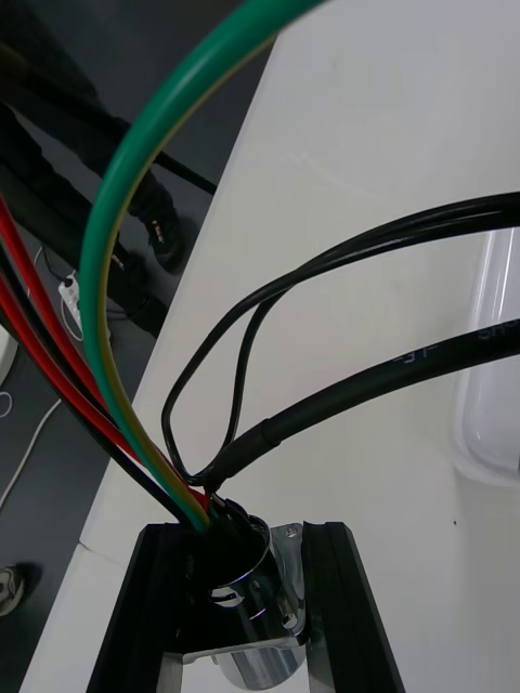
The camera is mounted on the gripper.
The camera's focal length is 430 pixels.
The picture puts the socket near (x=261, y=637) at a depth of 8 cm.
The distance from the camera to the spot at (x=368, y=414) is 29 cm.
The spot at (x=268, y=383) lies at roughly 32 cm from the camera.
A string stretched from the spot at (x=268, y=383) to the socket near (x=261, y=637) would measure 24 cm.
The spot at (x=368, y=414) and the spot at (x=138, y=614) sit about 24 cm from each other.
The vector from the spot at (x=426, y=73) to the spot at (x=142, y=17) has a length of 186 cm.
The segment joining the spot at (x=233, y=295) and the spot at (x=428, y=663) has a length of 28 cm.
